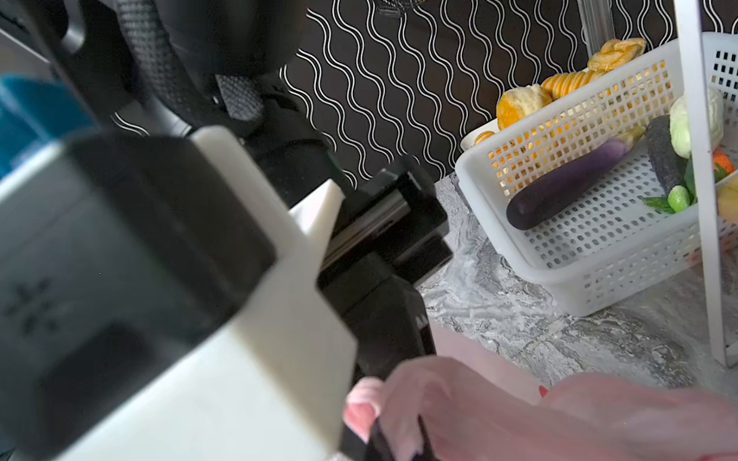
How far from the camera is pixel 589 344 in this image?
37.5 centimetres

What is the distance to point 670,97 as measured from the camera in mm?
487

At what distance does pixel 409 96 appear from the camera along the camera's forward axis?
70.6 cm

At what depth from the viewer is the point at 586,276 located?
1.094ft

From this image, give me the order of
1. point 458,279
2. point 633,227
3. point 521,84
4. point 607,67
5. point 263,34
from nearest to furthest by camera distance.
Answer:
point 263,34 → point 633,227 → point 458,279 → point 607,67 → point 521,84

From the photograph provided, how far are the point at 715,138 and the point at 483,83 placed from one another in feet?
1.328

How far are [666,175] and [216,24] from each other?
1.592 feet

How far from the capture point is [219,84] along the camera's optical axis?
0.142m

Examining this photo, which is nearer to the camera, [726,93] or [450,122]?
[726,93]

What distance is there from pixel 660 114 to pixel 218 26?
577 millimetres

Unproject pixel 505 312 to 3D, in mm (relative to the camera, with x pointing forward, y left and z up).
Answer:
(448, -156, -87)

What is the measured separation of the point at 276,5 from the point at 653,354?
39.1 centimetres

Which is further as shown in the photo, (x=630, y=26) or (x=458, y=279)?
(x=630, y=26)

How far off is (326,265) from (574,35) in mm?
808

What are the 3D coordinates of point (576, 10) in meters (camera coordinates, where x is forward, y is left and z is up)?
(0.699, -0.388, 0.386)

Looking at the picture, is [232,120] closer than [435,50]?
Yes

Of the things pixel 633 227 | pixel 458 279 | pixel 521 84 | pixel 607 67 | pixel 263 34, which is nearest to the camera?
pixel 263 34

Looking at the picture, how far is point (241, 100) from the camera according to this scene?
14.7 cm

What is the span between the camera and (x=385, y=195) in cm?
12.5

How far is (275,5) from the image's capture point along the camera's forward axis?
0.397 feet

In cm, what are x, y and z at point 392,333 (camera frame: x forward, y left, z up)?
(11.7, -0.7, -2.8)

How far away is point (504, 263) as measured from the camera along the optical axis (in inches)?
19.68

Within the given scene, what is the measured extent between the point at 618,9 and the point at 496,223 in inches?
21.30
